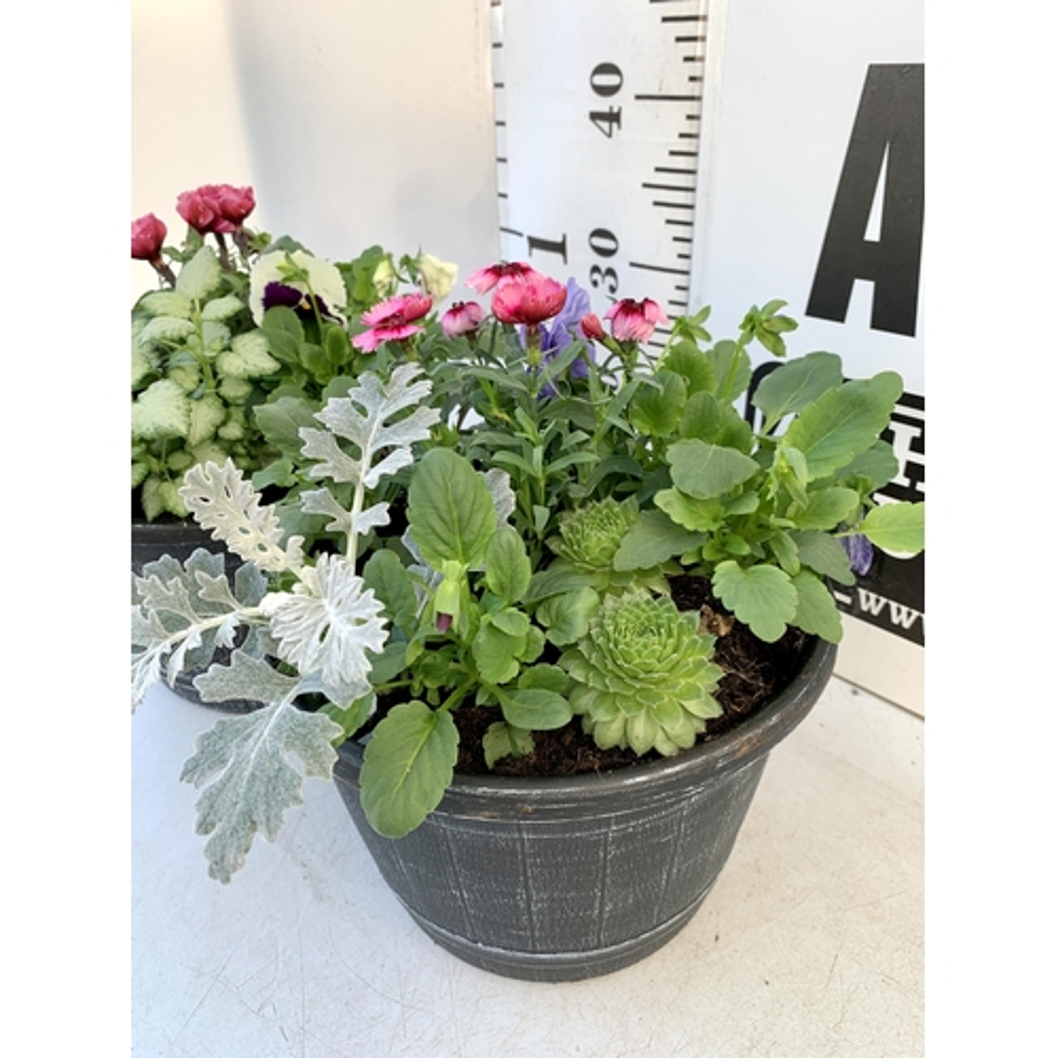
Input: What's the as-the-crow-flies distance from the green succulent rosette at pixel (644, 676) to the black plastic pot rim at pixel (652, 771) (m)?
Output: Approx. 0.051 m.
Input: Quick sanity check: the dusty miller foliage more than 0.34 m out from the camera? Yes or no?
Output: Yes.
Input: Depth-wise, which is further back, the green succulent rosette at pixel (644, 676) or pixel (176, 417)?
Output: Pixel (176, 417).
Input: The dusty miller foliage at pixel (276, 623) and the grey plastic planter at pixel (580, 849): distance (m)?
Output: Approx. 0.221 m.
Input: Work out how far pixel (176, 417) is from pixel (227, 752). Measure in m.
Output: Approx. 0.403 m.
